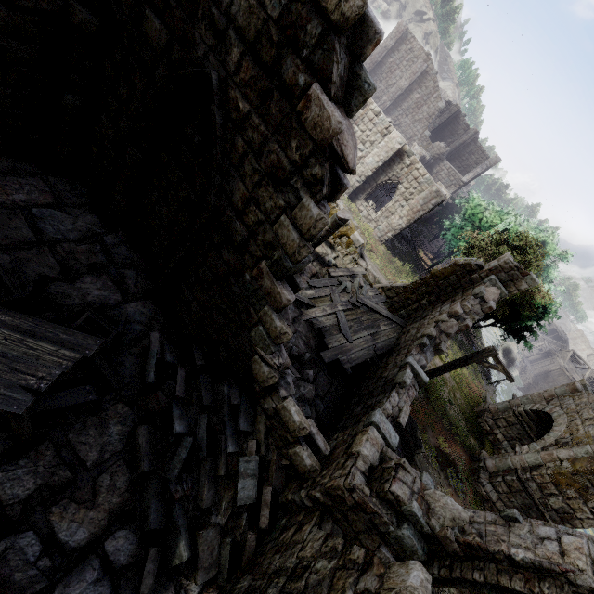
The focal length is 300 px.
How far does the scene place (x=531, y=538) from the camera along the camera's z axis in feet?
12.9

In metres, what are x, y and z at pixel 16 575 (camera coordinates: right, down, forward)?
(-3.36, 3.34, 3.56)

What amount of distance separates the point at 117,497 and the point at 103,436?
92cm

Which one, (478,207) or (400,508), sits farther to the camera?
(478,207)

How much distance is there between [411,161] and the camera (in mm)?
22406

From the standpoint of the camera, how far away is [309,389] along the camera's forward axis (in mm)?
7363

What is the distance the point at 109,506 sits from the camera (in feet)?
14.4

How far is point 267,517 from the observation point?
205 inches

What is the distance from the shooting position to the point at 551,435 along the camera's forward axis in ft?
48.4

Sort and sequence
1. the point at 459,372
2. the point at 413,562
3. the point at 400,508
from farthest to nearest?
the point at 459,372 → the point at 400,508 → the point at 413,562

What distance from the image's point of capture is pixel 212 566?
4707mm

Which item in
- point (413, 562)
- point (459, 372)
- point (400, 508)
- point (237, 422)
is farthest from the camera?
point (459, 372)

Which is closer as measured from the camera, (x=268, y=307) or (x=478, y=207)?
(x=268, y=307)

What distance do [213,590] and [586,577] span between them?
503 cm

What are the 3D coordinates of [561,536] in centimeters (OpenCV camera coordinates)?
(344, 311, 386)

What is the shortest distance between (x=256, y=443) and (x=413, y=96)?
45341 millimetres

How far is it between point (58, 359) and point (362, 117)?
25.5 m

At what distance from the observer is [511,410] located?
61.3 feet

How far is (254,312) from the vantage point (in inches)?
204

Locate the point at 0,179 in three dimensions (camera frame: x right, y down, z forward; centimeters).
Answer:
(-573, -227, 574)

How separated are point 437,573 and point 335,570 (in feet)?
5.55

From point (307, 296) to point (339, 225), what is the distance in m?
3.06
